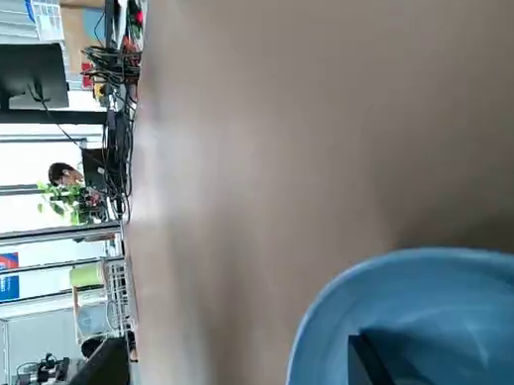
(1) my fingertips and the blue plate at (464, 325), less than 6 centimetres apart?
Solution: No.
